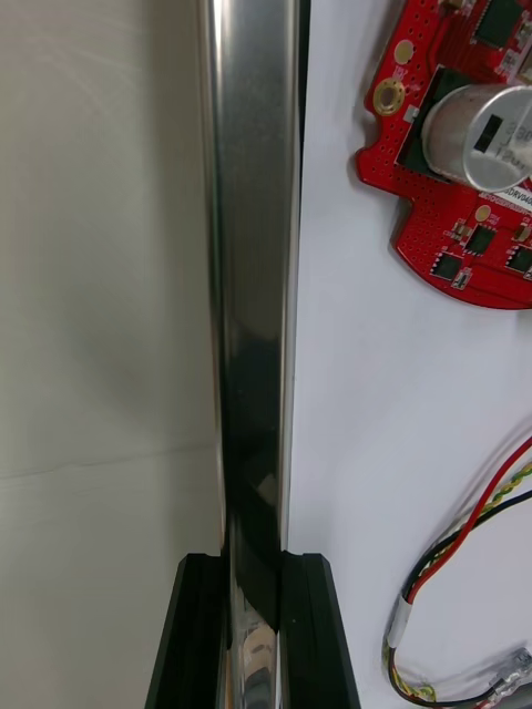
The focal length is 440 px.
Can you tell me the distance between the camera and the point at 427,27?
0.089m

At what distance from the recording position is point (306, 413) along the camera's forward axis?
0.416 ft

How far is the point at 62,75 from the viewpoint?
0.269 ft

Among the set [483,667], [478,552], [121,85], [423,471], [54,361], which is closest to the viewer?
[121,85]

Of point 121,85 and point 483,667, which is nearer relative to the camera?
point 121,85

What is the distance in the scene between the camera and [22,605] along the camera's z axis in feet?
0.456

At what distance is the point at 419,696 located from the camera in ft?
0.706

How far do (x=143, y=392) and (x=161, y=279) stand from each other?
0.031m

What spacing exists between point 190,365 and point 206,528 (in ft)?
0.195

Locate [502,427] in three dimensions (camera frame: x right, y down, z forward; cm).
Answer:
(8.2, 2.4, 14.4)

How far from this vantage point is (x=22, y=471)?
0.382 feet

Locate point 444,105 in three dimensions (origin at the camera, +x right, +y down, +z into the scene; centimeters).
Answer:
(4.2, -5.5, 9.5)

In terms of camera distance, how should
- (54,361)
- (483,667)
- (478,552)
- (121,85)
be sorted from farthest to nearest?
1. (483,667)
2. (478,552)
3. (54,361)
4. (121,85)

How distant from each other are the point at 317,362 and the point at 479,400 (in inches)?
2.31

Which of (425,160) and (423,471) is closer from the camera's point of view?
(425,160)

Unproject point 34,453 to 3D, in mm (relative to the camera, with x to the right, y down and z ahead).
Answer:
(-59, 26, 115)

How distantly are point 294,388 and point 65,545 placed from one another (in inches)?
3.33

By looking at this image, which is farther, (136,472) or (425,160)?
(136,472)

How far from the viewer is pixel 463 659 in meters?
0.207

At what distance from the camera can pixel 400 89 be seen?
3.68 inches

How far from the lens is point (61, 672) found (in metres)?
0.157

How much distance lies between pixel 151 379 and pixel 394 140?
8.1 centimetres
